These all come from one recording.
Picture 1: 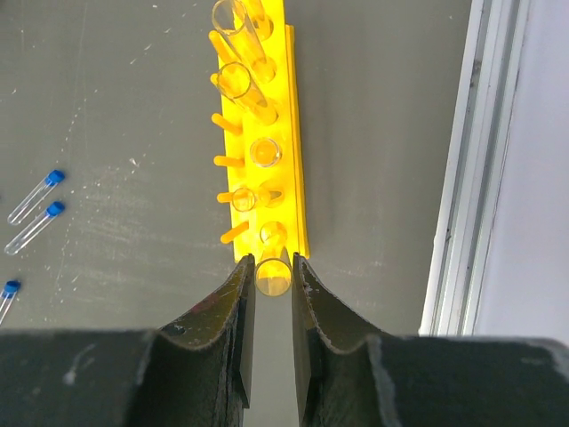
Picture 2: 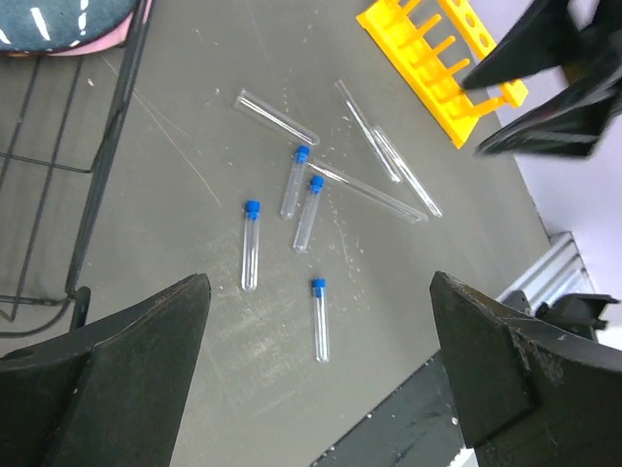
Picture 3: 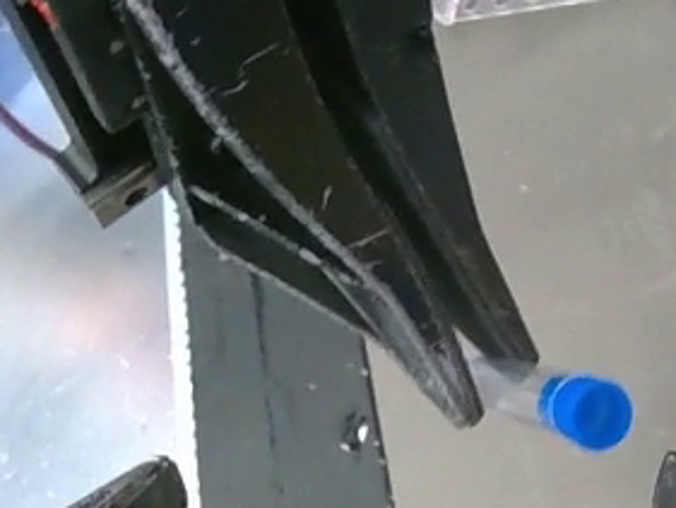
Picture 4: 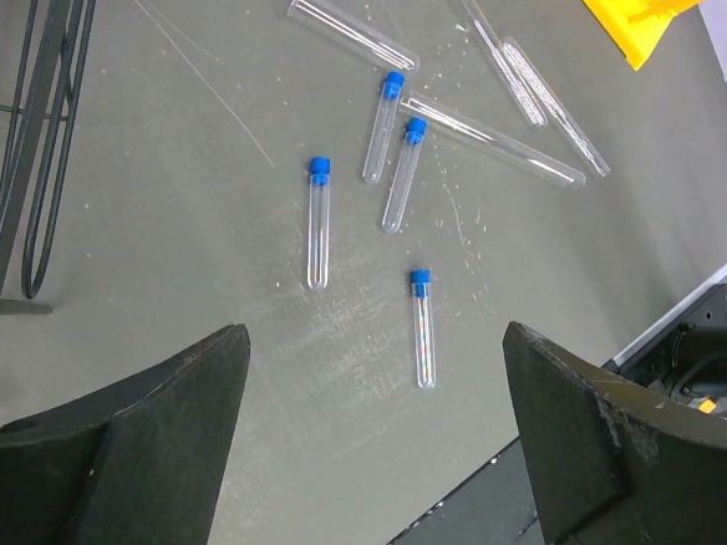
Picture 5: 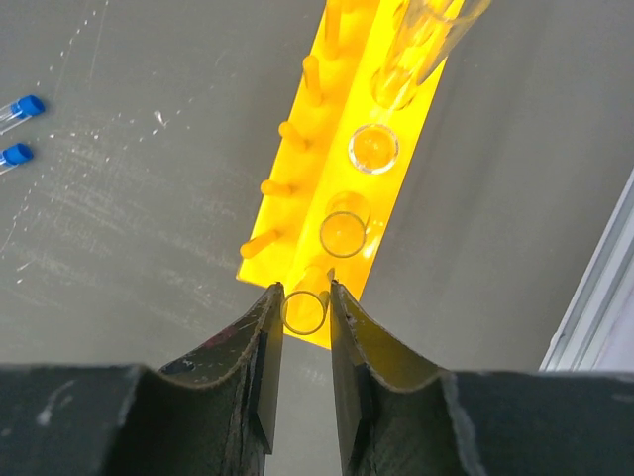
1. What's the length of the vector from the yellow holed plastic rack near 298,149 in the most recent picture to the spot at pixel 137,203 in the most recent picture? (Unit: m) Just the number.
0.126
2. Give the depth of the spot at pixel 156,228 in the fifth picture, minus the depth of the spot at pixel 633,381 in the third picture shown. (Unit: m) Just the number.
-0.077
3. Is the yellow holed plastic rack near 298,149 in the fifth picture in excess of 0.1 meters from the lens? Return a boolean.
True
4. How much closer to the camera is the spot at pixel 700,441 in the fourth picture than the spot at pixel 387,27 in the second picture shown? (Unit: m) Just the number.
0.462
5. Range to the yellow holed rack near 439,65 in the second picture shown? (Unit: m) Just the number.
0.566
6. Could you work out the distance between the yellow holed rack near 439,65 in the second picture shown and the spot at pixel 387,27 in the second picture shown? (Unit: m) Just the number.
0.102
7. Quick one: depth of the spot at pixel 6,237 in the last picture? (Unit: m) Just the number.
0.289
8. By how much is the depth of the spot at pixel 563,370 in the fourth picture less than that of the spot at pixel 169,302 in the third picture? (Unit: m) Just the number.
0.469
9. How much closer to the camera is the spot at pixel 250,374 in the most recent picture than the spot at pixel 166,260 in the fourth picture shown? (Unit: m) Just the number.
0.214
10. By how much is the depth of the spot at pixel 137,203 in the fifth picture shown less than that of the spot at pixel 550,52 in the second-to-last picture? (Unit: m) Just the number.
0.144
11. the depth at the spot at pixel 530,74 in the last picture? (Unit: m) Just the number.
0.268
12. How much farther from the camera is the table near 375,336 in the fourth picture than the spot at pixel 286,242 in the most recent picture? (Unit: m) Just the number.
0.069
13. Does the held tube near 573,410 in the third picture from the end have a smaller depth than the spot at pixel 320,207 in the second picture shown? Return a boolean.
True
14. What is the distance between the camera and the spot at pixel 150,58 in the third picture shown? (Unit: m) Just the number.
0.161
